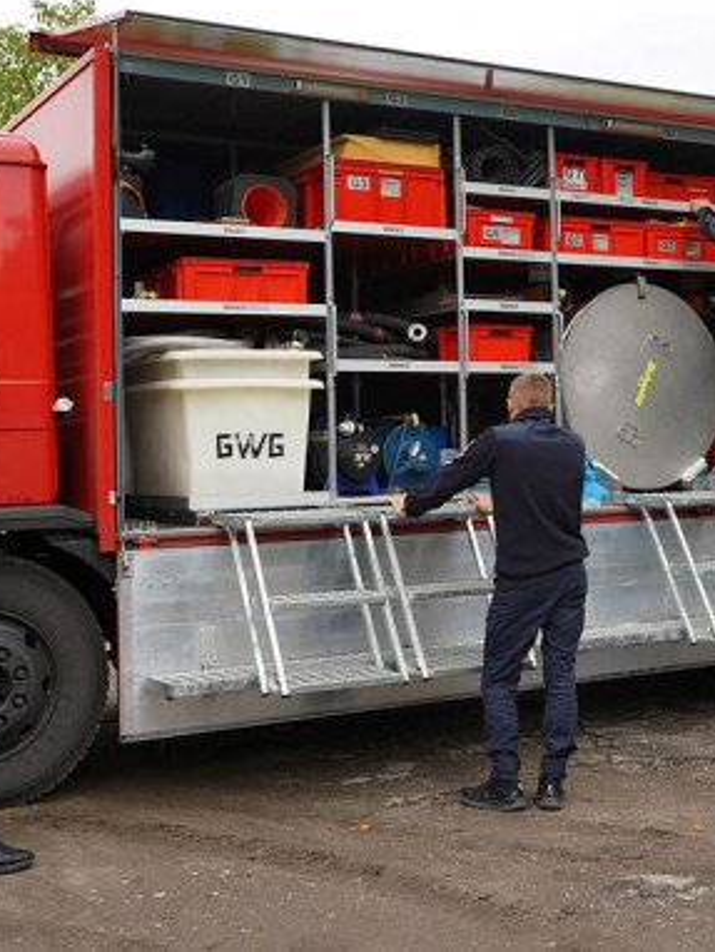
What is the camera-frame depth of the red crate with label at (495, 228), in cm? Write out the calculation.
Opposite edges: (465, 226), (534, 232)
Actual size across the view: about 36.4 cm
Size in the image = sqrt((534 - 465)^2 + (232 - 226)^2) = 69 px
Focal length: about 1430 px
Distance = focal length * actual size / size in the image = 1430 * 36.4 / 69 = 754.4 cm
